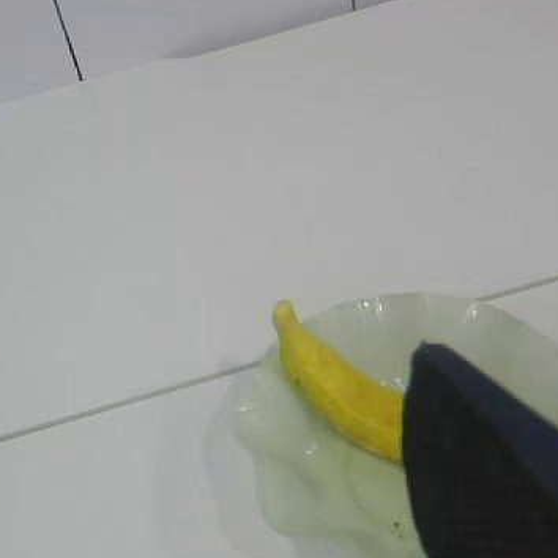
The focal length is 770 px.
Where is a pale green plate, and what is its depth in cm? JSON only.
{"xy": [322, 489], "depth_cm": 50.0}
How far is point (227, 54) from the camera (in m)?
1.073
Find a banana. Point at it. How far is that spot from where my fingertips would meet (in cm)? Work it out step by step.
Where the fingertips would meet: at (192, 400), depth ≈ 12.0 cm
Banana: at (363, 410), depth ≈ 50.9 cm
Ahead = object depth − fingertip depth = 50.9 − 12.0 = 38.9 cm
Right of the fingertips ≈ 11.9 cm
Down from the fingertips ≈ 10.9 cm
Straight-line distance = √(ahead² + right² + down²) = √(38.9² + 11.9² + 10.9²) = 42.1 cm
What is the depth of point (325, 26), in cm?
107.6
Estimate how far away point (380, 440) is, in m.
0.500
